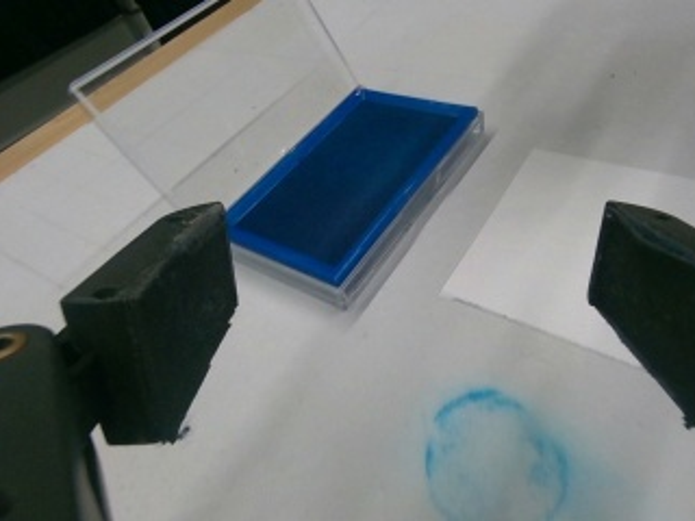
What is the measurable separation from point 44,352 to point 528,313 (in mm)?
163

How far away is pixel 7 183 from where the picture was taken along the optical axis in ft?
1.197

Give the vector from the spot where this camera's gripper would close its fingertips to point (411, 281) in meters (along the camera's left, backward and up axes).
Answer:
(-0.015, -0.103, -0.014)

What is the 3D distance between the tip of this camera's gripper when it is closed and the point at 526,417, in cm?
9.1

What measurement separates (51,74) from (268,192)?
165.5cm

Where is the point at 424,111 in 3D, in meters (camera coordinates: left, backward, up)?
(-0.045, -0.269, 0.086)

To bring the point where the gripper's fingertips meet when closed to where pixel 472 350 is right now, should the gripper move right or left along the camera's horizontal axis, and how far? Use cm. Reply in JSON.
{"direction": "right", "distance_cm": 3.4}

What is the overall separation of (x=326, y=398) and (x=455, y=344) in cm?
5.4

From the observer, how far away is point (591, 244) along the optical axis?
0.646 ft

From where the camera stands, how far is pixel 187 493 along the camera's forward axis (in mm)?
174

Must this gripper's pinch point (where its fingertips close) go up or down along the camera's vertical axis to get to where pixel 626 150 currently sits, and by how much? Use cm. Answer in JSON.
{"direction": "up", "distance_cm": 5.1}

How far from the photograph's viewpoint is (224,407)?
193 millimetres

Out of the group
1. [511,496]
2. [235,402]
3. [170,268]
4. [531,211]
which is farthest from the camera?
[531,211]

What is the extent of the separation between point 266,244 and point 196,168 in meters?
0.118

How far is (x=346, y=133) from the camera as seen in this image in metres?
0.274

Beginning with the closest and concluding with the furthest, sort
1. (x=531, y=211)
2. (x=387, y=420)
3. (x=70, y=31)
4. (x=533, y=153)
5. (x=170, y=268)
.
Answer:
(x=170, y=268) → (x=387, y=420) → (x=531, y=211) → (x=533, y=153) → (x=70, y=31)

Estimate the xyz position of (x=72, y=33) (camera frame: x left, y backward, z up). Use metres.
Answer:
(0.859, -1.555, 0.714)

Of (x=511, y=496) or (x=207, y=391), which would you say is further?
(x=207, y=391)

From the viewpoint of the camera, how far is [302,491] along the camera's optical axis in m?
0.163

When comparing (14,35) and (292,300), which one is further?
(14,35)

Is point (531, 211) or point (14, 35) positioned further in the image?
point (14, 35)

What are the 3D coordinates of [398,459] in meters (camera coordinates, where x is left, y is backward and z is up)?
(-0.018, -0.161, -0.068)

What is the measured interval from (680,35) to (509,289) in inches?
8.92

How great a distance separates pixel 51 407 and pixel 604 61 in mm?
328

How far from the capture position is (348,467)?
0.538ft

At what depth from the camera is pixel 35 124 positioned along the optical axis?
5.113 ft

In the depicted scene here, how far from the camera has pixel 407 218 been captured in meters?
0.227
